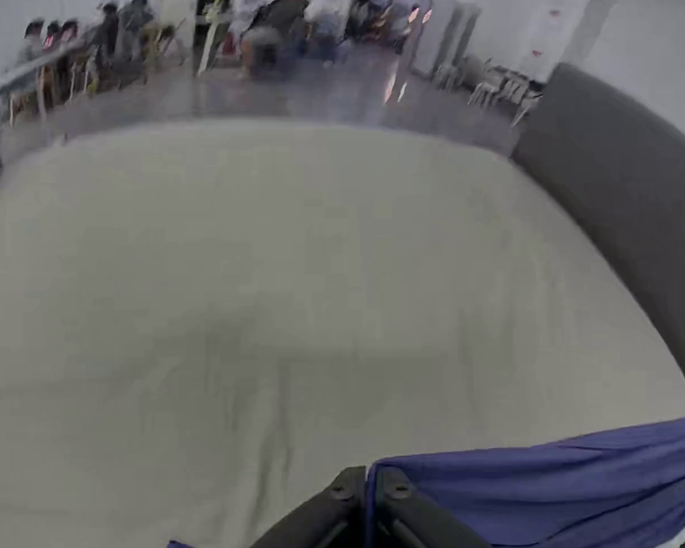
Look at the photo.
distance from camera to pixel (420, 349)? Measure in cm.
43.7 cm
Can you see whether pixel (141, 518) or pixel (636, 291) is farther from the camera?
pixel (636, 291)
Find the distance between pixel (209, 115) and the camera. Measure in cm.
226.6 cm
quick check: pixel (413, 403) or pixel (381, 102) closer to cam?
pixel (413, 403)
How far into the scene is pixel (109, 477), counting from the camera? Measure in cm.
24.8 cm
